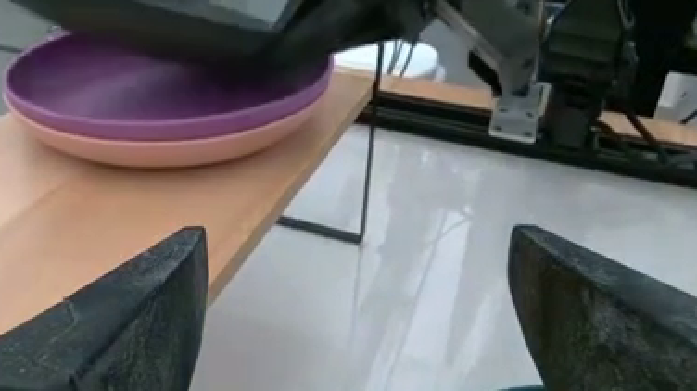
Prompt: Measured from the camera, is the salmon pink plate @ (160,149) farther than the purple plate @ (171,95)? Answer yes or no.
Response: No.

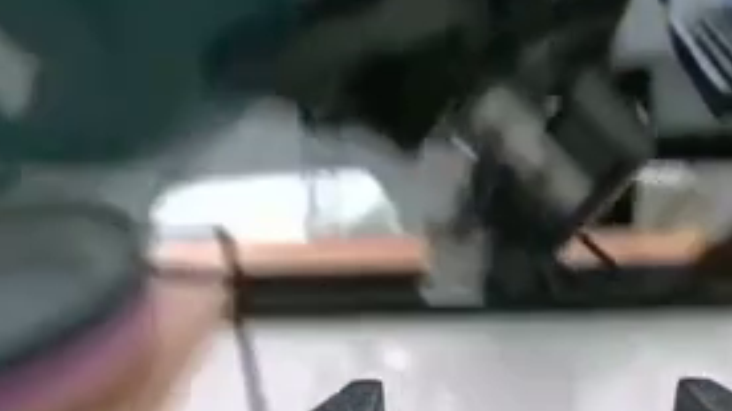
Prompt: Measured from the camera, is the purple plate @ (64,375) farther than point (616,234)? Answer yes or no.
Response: No.

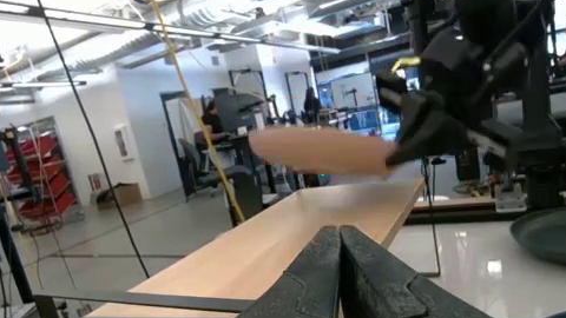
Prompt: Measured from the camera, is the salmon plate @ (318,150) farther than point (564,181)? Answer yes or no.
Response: No.

